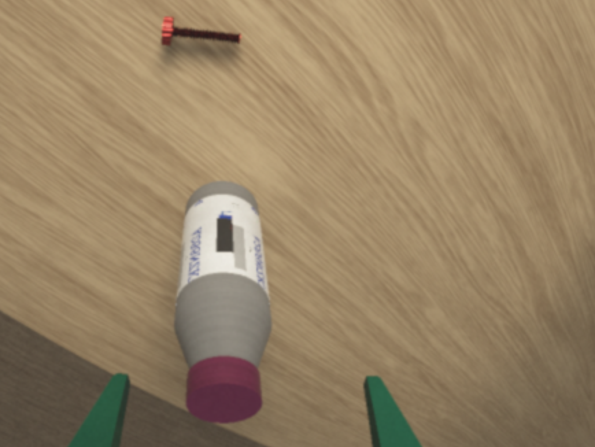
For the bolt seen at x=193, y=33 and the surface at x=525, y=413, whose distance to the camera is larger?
surface at x=525, y=413
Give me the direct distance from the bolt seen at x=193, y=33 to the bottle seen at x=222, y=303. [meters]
0.125
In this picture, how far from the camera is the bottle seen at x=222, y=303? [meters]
0.184
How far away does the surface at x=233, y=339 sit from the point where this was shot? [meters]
0.177
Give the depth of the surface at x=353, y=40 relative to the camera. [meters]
0.224
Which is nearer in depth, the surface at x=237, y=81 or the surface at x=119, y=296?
surface at x=237, y=81
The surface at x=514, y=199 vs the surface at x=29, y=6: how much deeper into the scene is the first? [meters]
0.115
